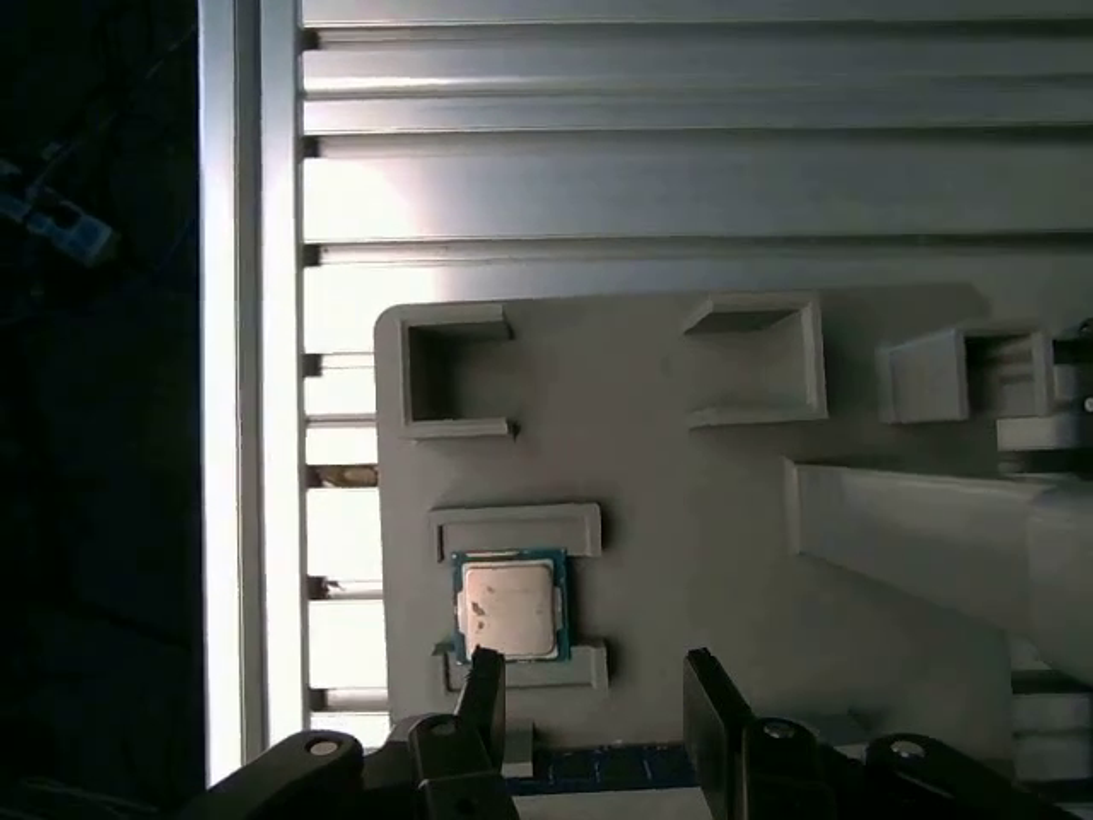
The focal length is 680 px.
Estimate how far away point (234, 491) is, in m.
0.240
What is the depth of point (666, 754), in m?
0.225
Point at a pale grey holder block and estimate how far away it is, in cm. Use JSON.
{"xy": [760, 337], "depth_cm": 23.3}
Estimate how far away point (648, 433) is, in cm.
23.4
